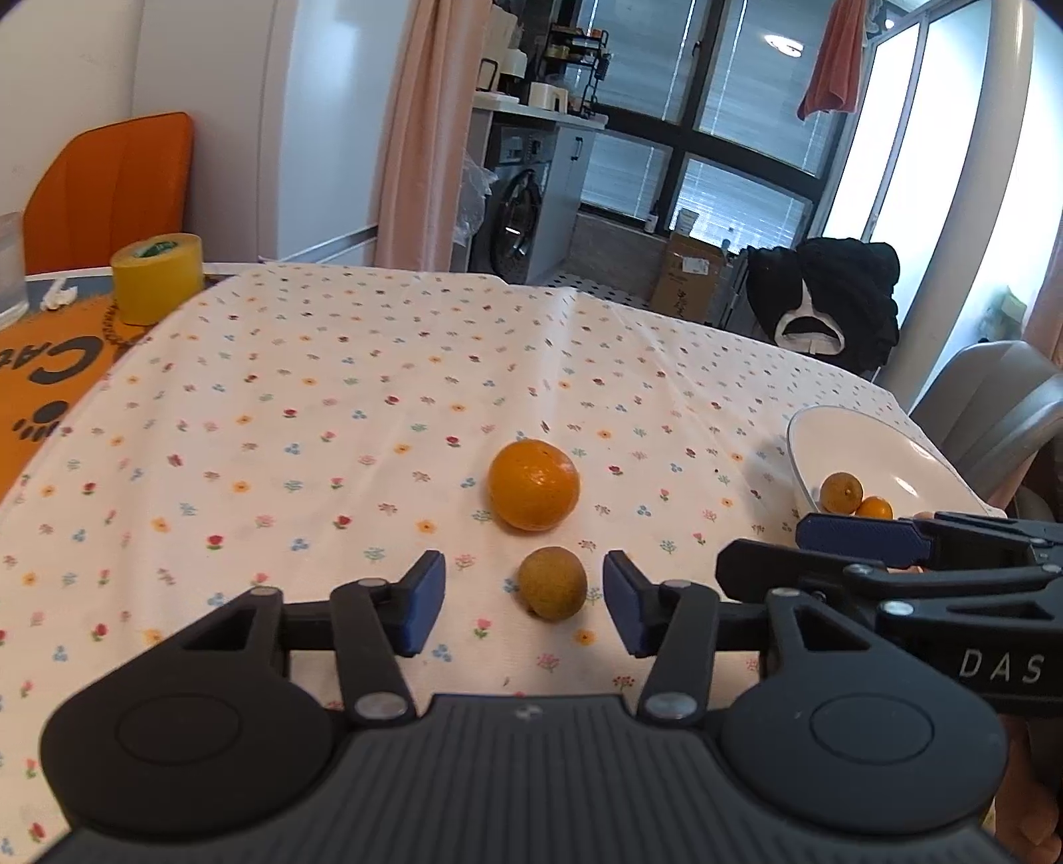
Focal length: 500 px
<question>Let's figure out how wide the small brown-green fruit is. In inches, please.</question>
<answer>1.1</answer>
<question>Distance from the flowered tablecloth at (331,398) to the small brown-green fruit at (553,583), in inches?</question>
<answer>6.3</answer>
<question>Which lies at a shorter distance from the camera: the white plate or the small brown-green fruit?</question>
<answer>small brown-green fruit</answer>
